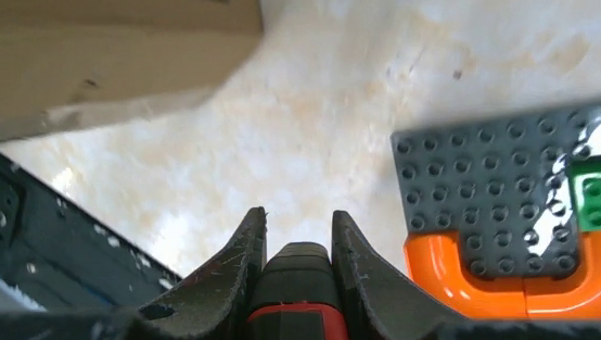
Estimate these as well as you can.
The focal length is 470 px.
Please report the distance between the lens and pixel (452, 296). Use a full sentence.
Pixel (452, 296) sits 274 mm from the camera.
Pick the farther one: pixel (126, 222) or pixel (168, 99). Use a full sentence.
Of pixel (126, 222) and pixel (168, 99), the one with the larger depth is pixel (126, 222).
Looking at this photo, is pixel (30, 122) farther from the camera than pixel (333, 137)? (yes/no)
No.
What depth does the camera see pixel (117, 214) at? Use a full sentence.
Along the camera's viewing axis, pixel (117, 214) is 399 mm out.
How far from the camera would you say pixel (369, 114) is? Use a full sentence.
From where the picture was taken, pixel (369, 114) is about 297 mm away.
